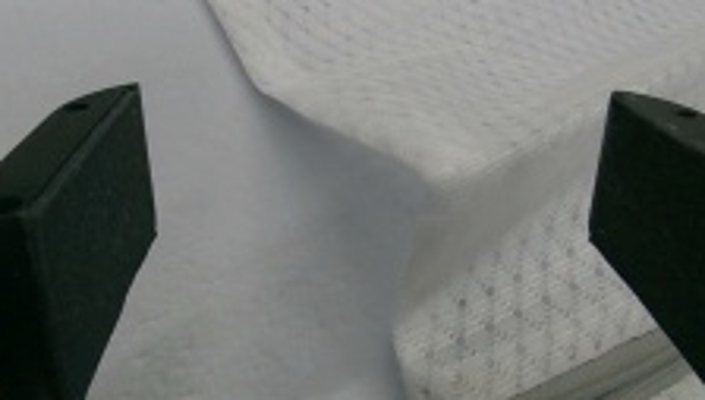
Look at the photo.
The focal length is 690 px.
excess range of the spot at <272, 67> relative to the spot at <618, 155> (m): 0.076
excess range of the spot at <187, 23> relative to the spot at <697, 133> (m): 0.088
excess range of the spot at <687, 70> relative to the spot at <612, 165> (m): 0.108
point-to-point distance the spot at <467, 370>–the spot at <272, 67> (m): 0.089
the spot at <467, 370> depth estimate (m): 0.152
